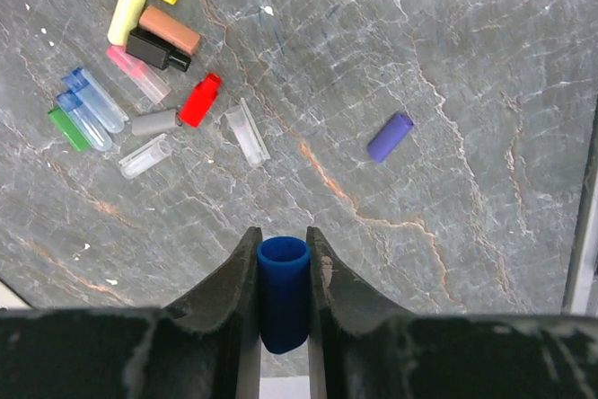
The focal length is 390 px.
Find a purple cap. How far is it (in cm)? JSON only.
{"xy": [390, 137], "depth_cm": 22.9}
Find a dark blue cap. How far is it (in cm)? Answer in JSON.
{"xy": [281, 294], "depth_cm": 11.3}
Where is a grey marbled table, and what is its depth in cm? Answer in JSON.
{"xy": [461, 265], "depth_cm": 29.7}
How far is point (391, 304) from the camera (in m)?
0.08
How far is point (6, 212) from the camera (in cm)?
32.0
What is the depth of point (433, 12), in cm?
19.2
